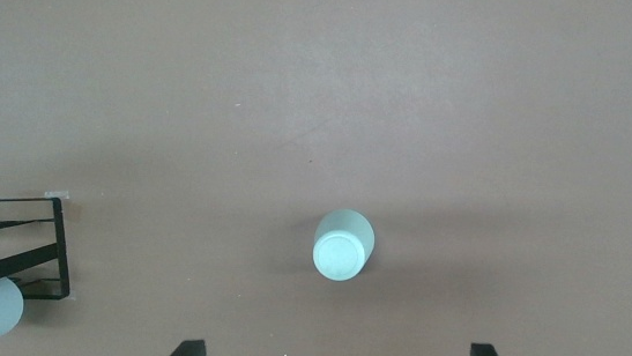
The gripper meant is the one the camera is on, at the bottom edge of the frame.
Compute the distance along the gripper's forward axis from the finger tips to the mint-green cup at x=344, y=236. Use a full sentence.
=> The mint-green cup at x=344, y=236 lies ahead of the gripper tips, along the gripper axis, by 0.313 metres.
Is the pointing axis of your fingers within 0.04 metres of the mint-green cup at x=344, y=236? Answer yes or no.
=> yes
